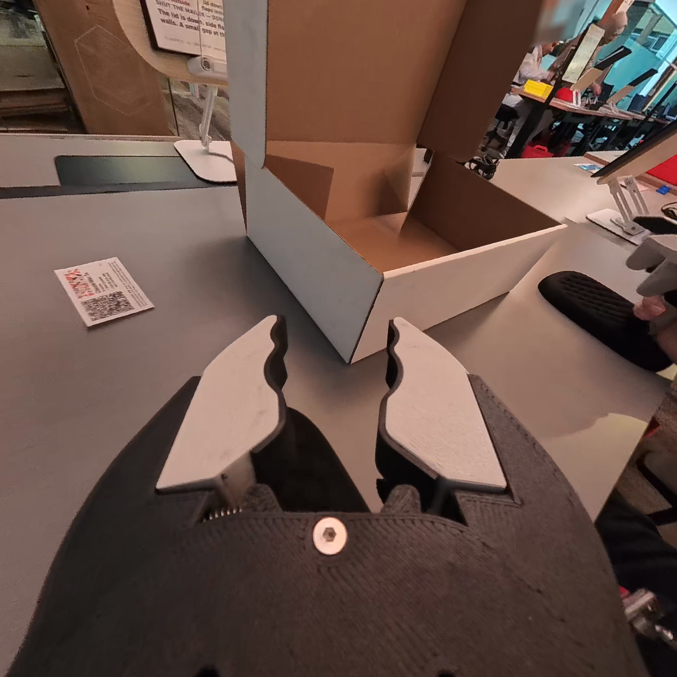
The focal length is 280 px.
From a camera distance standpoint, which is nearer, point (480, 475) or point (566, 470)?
point (480, 475)

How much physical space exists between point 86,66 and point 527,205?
9.144ft

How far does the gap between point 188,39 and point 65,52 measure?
245.1 centimetres

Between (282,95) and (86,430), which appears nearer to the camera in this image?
(86,430)

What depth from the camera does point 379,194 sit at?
1.531 feet

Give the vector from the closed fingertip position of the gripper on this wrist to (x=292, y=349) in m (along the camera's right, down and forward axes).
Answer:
(-0.043, 0.020, 0.125)

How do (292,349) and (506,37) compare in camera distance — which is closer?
(292,349)

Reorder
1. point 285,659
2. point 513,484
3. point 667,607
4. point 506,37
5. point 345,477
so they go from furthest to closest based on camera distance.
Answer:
1. point 506,37
2. point 667,607
3. point 345,477
4. point 513,484
5. point 285,659

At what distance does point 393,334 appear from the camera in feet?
0.386

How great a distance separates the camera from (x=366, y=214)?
0.471 m

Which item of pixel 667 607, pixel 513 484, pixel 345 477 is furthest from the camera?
pixel 667 607

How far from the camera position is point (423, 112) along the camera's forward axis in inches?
16.86

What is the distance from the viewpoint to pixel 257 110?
0.798 ft

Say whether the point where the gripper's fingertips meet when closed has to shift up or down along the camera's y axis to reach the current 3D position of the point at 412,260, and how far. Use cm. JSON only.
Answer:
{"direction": "up", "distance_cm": 10.4}

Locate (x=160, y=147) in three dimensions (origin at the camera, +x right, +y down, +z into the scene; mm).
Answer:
(-305, -326, 486)

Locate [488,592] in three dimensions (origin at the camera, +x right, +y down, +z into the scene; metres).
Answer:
(0.023, 0.039, 0.043)

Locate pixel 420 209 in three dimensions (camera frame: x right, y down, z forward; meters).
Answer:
(0.144, -0.226, 0.498)

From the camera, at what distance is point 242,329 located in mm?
271

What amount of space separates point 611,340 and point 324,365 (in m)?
0.391

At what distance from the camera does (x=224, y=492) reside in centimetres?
6.3

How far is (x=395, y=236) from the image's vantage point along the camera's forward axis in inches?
17.74

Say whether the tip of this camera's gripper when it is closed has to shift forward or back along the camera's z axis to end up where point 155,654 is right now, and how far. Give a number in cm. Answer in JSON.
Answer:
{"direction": "back", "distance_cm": 10.6}

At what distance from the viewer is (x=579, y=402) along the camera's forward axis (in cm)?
30.3

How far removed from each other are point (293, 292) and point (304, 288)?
2.8 cm

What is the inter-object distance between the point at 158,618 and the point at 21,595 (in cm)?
18.1

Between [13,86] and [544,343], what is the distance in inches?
126.20

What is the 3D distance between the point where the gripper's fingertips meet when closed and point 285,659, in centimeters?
11.8
